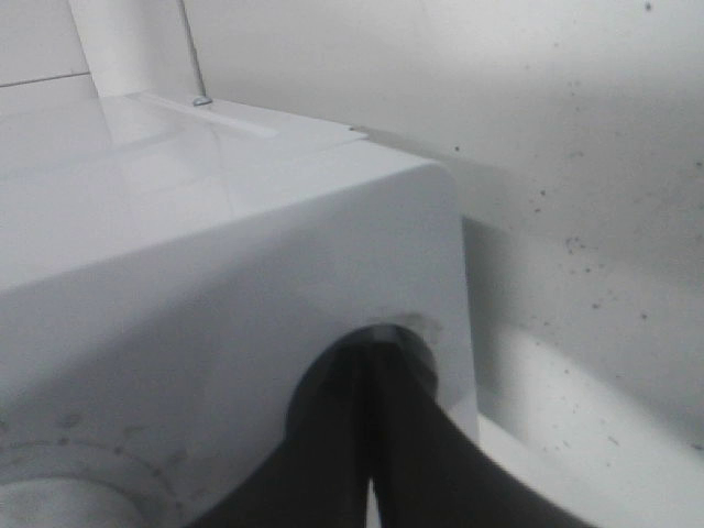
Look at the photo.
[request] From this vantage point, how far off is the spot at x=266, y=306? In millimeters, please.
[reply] 92
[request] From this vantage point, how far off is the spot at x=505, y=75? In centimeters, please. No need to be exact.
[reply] 11
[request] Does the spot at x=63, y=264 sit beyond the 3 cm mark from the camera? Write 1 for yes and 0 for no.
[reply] 1
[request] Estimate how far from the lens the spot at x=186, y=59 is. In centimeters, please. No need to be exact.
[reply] 31
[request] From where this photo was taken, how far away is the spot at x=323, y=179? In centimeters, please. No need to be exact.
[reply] 10
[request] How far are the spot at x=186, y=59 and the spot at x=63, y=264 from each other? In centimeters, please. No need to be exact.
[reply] 26
